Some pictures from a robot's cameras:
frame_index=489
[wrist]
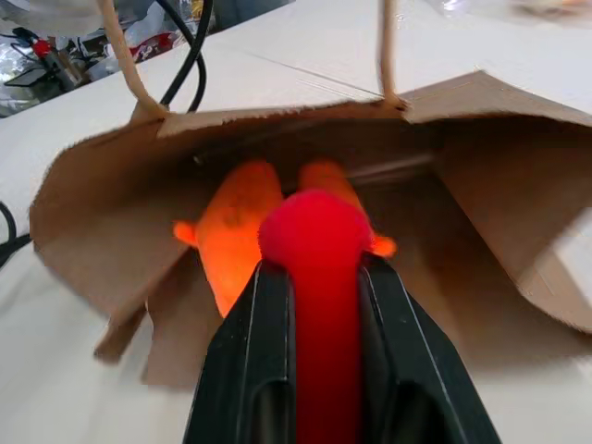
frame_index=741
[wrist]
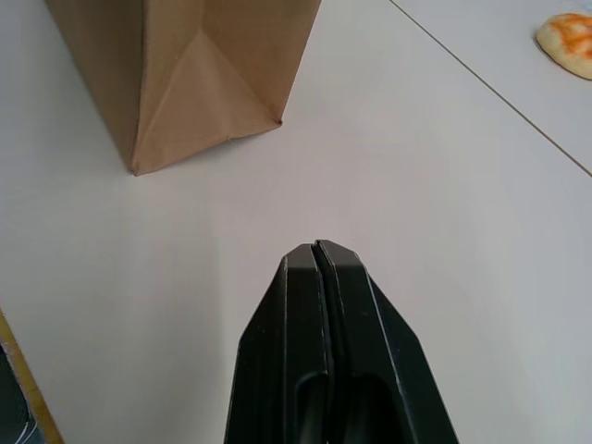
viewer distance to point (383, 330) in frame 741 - 0.063 m.
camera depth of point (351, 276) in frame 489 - 0.080 m.
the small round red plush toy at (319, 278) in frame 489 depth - 0.078 m.
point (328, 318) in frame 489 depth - 0.075 m.
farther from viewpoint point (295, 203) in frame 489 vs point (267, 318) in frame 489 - Point (295, 203) in frame 489.
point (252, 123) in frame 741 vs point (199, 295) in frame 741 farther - Point (252, 123) in frame 741.
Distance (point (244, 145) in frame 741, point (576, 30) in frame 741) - 0.388 m.
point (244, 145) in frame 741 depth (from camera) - 0.210 m.
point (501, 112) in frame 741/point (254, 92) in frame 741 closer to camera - Point (254, 92) in frame 741.
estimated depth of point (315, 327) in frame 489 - 0.074 m.
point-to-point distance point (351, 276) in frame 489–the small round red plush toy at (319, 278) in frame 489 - 0.007 m.
